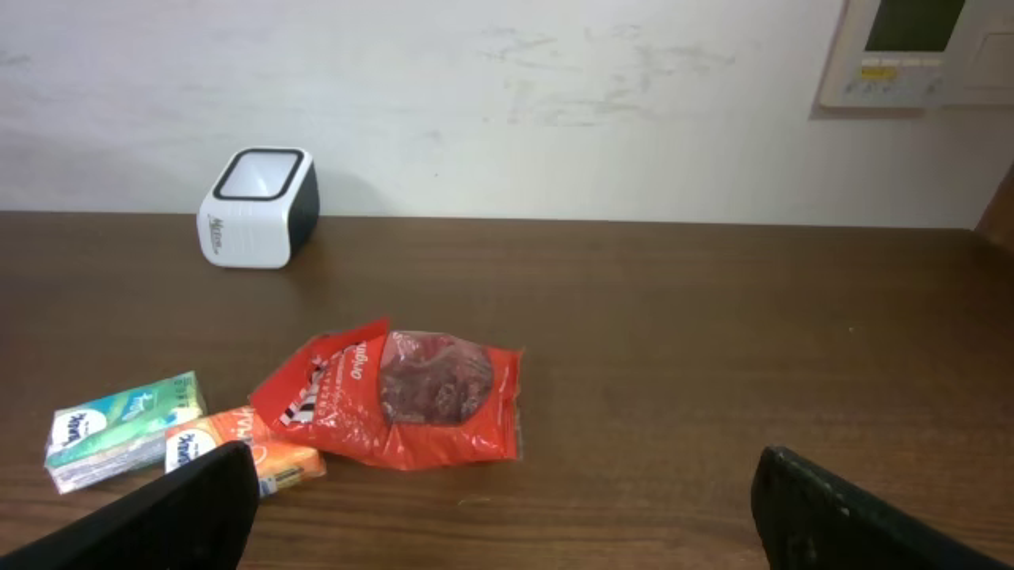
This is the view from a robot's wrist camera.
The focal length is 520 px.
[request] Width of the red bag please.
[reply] 8.4 cm.
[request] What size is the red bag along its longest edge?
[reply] 14.3 cm.
